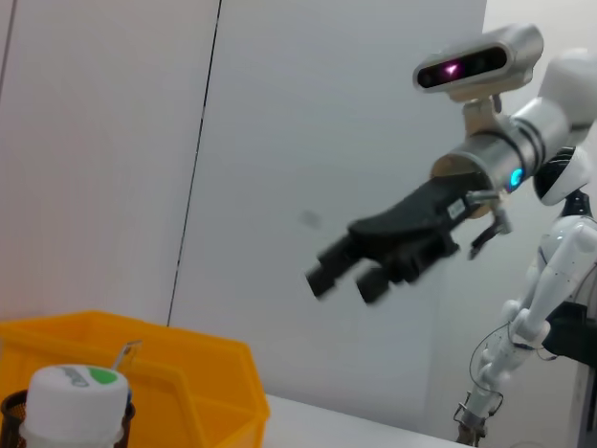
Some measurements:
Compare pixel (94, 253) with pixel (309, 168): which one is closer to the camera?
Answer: Pixel (94, 253)
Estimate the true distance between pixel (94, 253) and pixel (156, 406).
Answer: About 30.4 centimetres
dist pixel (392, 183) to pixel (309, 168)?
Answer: About 12.7 centimetres
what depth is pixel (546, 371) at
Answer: About 198.7 centimetres
